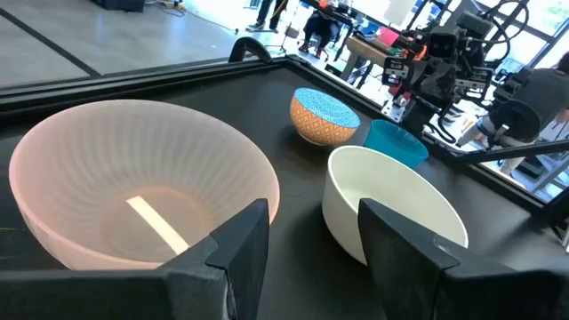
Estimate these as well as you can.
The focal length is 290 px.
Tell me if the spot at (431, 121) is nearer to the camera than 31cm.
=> No
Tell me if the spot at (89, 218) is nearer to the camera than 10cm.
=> No
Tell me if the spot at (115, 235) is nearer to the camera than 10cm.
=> No
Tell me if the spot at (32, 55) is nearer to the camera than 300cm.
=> Yes
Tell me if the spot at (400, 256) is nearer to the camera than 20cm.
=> Yes
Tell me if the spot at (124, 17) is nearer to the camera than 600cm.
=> Yes
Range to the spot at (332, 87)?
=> 70.8cm from the camera.
